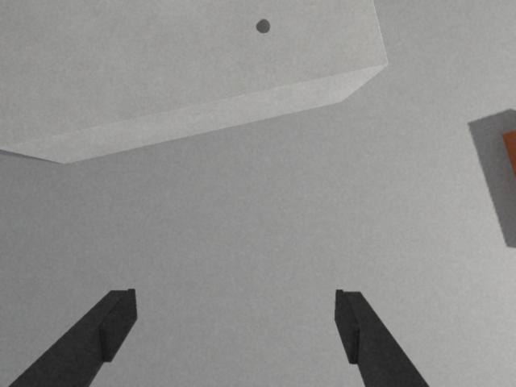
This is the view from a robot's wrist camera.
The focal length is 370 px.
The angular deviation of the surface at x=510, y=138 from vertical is 0°.
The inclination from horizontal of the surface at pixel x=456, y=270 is 0°.
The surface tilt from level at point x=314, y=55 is 0°.
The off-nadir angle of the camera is 6°.
